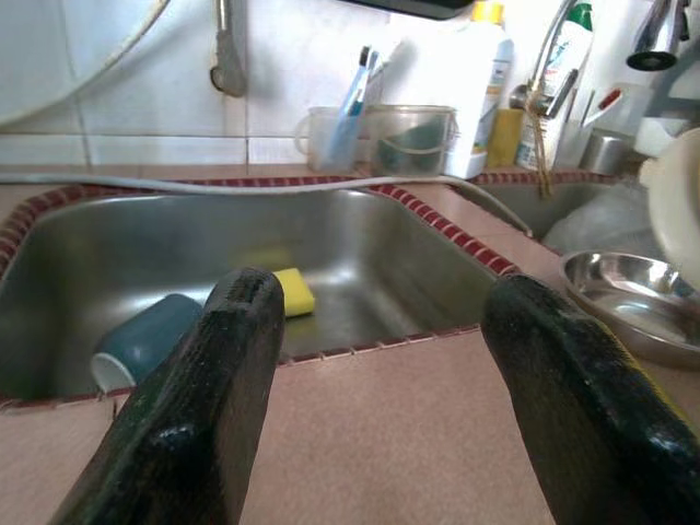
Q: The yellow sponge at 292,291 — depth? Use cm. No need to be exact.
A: About 56 cm.
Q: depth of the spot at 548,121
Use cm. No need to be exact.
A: I'd estimate 69 cm.
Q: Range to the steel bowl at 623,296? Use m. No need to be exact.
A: About 0.36 m from the camera.
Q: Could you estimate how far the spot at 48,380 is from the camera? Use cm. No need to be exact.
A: 37 cm, roughly.
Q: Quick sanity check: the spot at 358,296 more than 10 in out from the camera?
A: yes
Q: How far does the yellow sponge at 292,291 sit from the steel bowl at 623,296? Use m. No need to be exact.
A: About 0.36 m apart.
